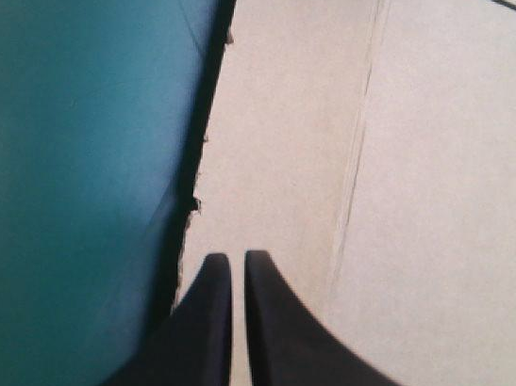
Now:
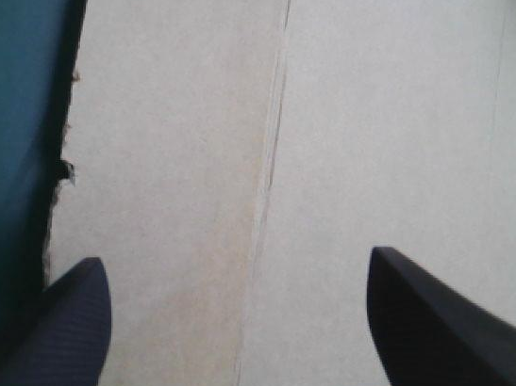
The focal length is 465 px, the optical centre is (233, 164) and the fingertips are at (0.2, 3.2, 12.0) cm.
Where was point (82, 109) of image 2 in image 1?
[208, 162]
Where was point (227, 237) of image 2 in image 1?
[309, 262]
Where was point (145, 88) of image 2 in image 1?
[252, 146]
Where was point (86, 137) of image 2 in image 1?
[210, 182]
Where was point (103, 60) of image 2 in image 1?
[224, 127]
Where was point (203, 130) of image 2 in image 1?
[293, 176]
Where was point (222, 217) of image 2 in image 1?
[305, 244]
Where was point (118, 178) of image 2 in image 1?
[230, 211]
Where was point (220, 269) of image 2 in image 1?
[303, 287]
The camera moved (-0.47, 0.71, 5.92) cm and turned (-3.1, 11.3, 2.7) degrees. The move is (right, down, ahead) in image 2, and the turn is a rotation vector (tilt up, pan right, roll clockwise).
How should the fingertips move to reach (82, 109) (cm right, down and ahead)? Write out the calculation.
Same point in image 1: (208, 162)
Lens distortion: small
Without the rotation = (208, 162) rotated by (3.1, -11.3, -2.7) degrees = (113, 140)
Disparity in x = 113 - 82 = 31 px
Pixels from centre = 113 - 233 = -120 px
Depth = (focal length × move right - pixels from centre × move ahead) / disparity = (465 × (-0.47) - (-120) × 5.92) / 31 = (-218.55 - (-710.4)) / 31 = 491.85 / 31 = 15.9 cm
Right of the camera = (x - centre x) × depth / focal length = (82 - 233) × 15.9 / 465 = -5.2 cm
Down from the camera = (y - centre y) × depth / focal length = (109 - 164) × 15.9 / 465 = -1.9 cm
Offset = (right, down, depth) - fingertips = (-5.2, -1.9, 15.9) - (0.2, 3.2, 12.0) = (-5.4, -5.1, 3.9) cm
Between the fingers? no
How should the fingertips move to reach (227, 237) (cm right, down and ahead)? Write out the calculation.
Same point in image 1: (309, 262)
Lens distortion: small
Without the rotation = (309, 262) rotated by (3.1, -11.3, -2.7) degrees = (220, 233)
Disparity in x = 220 - 227 = -7 px, too small to triangulate
Estimated depth ≈ 20.6 cm
Right of the camera = (x - centre x) × depth / focal length = (227 - 233) × 20.6 / 465 = -0.3 cm
Down from the camera = (y - centre y) × depth / focal length = (237 - 164) × 20.6 / 465 = 3.2 cm
Offset = (right, down, depth) - fingertips = (-0.3, 3.2, 20.6) - (0.2, 3.2, 12.0) = (-0.5, 0.0, 8.6) cm
Between the fingers? no
